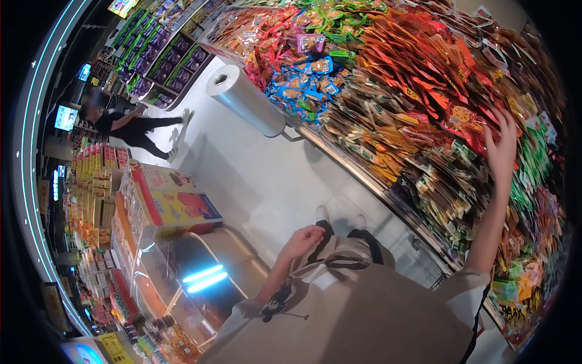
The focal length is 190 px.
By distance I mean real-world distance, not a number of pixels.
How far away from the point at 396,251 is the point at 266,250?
119.2 centimetres

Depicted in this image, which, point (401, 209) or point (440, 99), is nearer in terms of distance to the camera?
point (440, 99)

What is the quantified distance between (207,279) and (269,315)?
3.341 feet

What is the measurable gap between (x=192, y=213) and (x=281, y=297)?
1.557m

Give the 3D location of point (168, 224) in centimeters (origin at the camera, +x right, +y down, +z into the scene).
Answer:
(-99.7, 35.4, 121.5)

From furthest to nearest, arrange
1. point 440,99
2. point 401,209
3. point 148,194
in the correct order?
point 148,194
point 401,209
point 440,99

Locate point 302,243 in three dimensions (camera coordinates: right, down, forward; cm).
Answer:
(2.3, 17.9, 50.7)

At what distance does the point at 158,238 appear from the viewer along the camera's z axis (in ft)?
3.641

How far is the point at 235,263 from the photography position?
56.69 inches

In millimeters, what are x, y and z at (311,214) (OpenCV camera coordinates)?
(148, 284, 1541)

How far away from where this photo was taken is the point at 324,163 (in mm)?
1550

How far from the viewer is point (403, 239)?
1.301m

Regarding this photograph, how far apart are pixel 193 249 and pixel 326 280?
1281 millimetres

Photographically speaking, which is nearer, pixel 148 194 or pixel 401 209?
pixel 401 209

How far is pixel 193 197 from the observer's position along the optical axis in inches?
71.39

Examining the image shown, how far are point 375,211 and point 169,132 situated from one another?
3.161 meters

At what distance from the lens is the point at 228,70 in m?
0.355

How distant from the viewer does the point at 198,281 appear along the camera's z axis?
928 mm

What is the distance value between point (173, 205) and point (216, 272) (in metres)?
0.743

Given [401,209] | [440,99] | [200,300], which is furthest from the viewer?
[200,300]

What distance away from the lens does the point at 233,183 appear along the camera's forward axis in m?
1.906

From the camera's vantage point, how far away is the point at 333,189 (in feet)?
5.085
